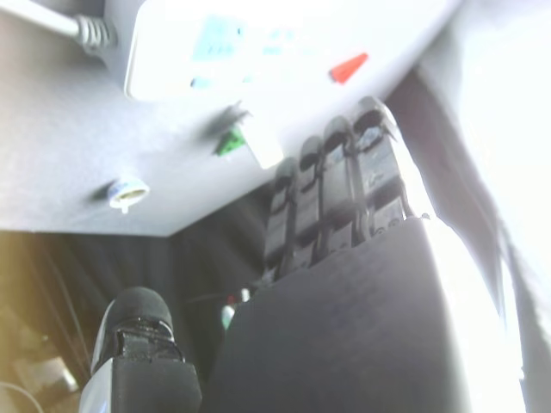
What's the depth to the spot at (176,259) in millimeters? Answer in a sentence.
That's 746mm.
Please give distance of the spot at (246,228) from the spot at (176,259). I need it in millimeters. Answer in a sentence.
I get 200mm.
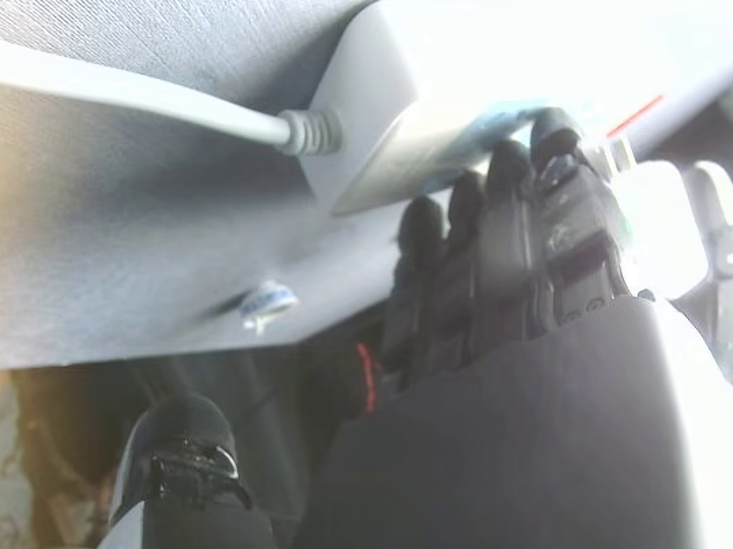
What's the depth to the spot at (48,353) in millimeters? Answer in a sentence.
That's 262mm.
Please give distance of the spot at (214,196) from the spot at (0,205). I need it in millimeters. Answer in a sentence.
I get 65mm.
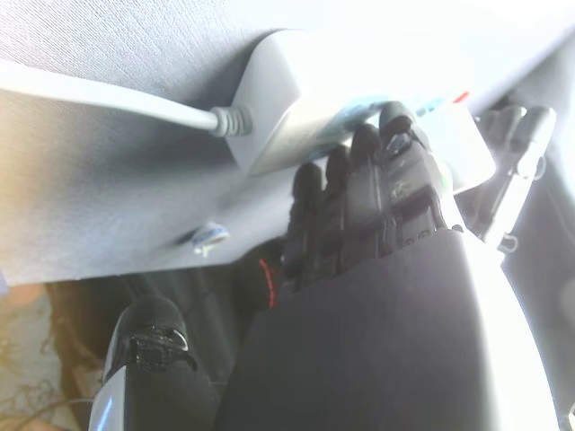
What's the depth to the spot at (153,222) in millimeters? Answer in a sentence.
That's 241mm.
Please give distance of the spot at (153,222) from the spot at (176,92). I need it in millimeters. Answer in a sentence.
I get 150mm.
